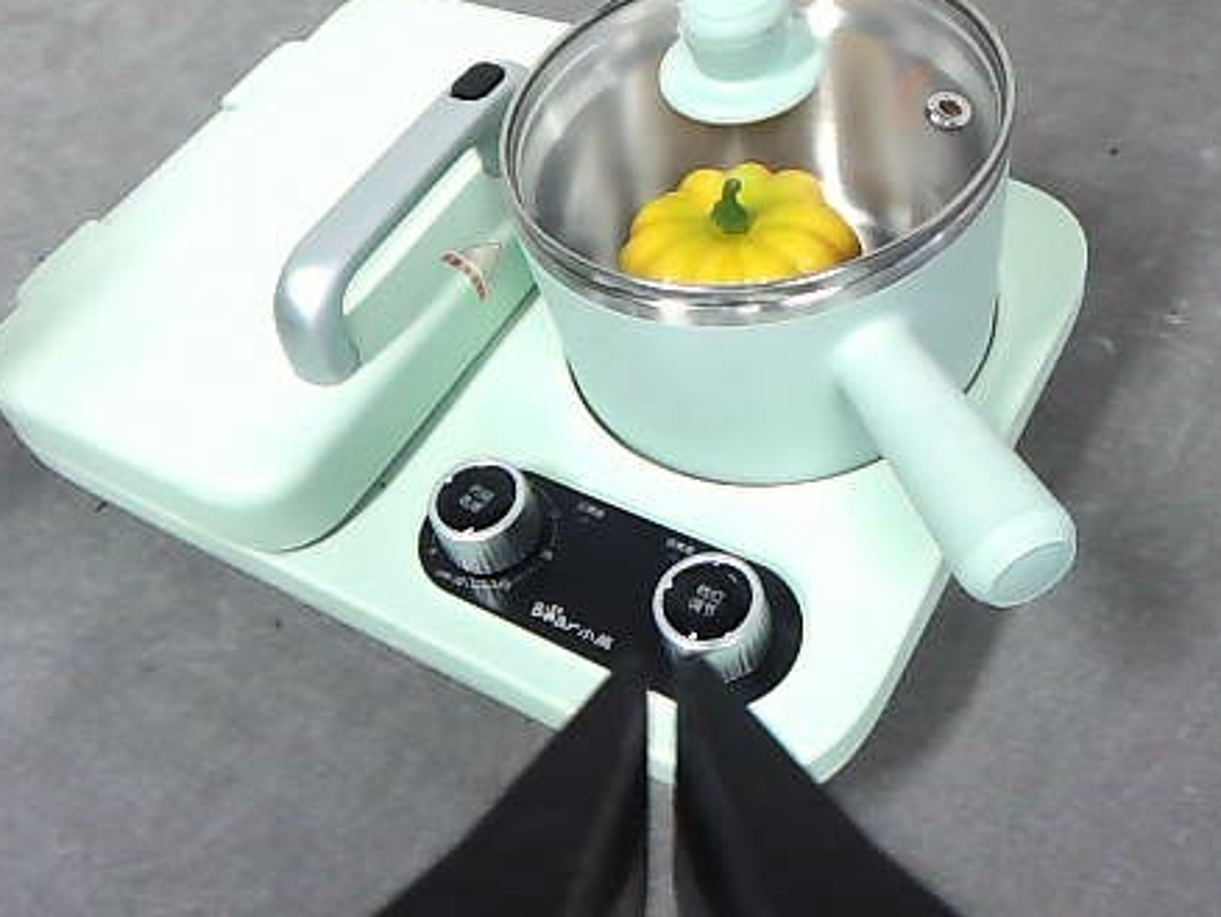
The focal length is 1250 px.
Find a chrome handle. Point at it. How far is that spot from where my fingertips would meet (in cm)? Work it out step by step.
Where the fingertips would meet: at (665, 702), depth ≈ 12.3 cm
Chrome handle: at (366, 232), depth ≈ 41.4 cm
Forward = object depth - fingertip depth = 41.4 - 12.3 = 29.1 cm
Right of the fingertips ≈ -9.6 cm
Down from the fingertips ≈ -8.5 cm
Distance = √(forward² + right² + down²) = √(29.1² + (-9.6)² + (-8.5)²) = 31.8 cm
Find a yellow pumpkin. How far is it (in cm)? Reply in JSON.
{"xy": [740, 232], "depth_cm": 39.4}
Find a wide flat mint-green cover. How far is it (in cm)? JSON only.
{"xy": [216, 333], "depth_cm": 44.2}
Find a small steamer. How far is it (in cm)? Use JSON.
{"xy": [773, 363], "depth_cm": 35.5}
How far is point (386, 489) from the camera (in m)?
0.43
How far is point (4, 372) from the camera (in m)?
0.45
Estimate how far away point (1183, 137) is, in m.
0.54
